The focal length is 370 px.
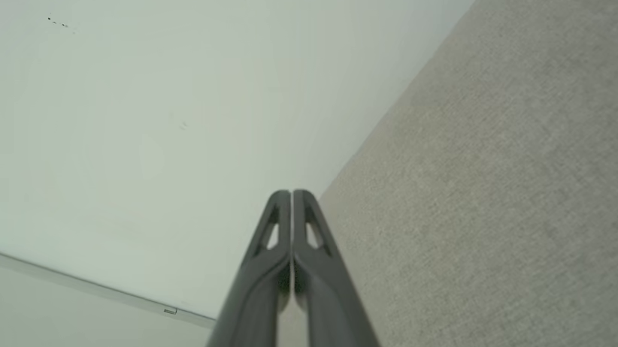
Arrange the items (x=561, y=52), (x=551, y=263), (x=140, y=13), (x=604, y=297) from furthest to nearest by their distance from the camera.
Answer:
(x=140, y=13), (x=561, y=52), (x=551, y=263), (x=604, y=297)

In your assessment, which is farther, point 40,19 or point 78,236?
point 78,236

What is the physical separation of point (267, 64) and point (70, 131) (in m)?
0.45

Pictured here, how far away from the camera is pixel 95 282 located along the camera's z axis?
1.03 meters

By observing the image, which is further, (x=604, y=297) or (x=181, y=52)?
(x=181, y=52)

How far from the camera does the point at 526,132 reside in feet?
0.78

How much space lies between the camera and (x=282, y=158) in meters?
0.75

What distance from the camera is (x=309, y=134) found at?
0.72m

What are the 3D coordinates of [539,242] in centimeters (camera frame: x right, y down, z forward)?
(12.1, 3.7, 19.8)

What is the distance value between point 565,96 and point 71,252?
44.43 inches

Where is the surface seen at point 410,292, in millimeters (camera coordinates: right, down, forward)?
(73, 86, 269)

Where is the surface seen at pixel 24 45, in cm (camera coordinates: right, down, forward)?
(-51.4, -23.3, 62.7)

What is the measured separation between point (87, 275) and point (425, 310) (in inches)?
42.40

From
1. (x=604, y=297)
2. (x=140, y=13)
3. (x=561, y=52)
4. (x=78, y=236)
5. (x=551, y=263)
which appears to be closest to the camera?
(x=604, y=297)

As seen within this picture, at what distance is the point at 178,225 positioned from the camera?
88.3 centimetres

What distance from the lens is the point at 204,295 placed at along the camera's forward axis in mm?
1051

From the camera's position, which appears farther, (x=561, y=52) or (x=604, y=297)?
(x=561, y=52)

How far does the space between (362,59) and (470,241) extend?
1.480ft

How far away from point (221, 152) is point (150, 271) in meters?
0.48

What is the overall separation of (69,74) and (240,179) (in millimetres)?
382

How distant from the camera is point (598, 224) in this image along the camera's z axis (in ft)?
0.58

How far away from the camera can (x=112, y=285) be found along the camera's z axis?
1.04m

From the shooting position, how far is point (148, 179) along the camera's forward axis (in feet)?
2.62
